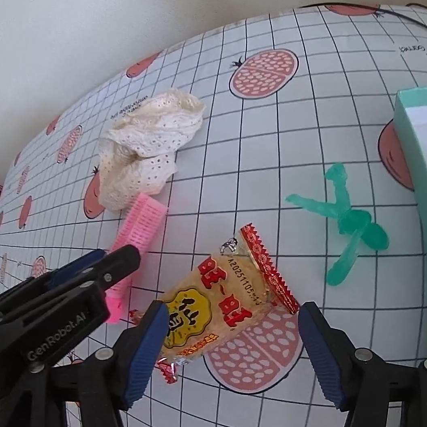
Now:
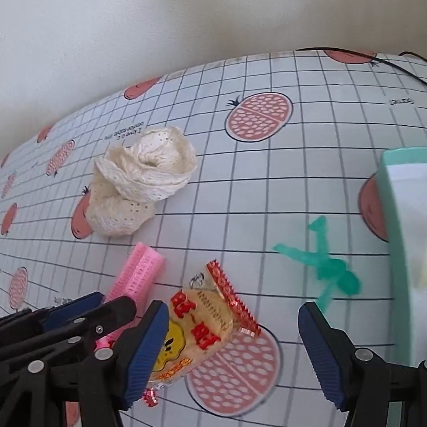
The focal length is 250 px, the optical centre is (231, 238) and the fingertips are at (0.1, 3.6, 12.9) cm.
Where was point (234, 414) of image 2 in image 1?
[255, 390]
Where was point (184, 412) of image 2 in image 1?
[203, 390]
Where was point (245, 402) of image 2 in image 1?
[267, 376]
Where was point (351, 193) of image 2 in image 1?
[369, 140]
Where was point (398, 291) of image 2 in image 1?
out of view
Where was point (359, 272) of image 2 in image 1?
[386, 224]
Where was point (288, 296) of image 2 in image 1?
[309, 255]
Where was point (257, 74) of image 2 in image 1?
[258, 34]
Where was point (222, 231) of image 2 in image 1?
[234, 191]
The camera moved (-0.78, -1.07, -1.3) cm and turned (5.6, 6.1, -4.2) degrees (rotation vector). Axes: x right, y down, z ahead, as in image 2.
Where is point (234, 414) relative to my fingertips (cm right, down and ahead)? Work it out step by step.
In image 1: (255, 390)
Lens distortion: too large to triangulate
Depth ~ 13.1 cm
Right of the camera ~ 0.2 cm
Down from the camera ~ 11.2 cm
Offset = (right, down, depth) - fingertips = (0.2, 11.2, 13.1) - (0.1, 3.6, 12.9) = (0.1, 7.6, 0.2) cm
Would the fingertips close on that exact spot? no
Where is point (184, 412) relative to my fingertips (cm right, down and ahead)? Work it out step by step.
In image 1: (203, 390)
Lens distortion: too large to triangulate
Depth ~ 14.0 cm
Right of the camera ~ -3.2 cm
Down from the camera ~ 12.0 cm
Offset = (right, down, depth) - fingertips = (-3.2, 12.0, 14.0) - (0.1, 3.6, 12.9) = (-3.3, 8.4, 1.1) cm
Would the fingertips close on that exact spot? no
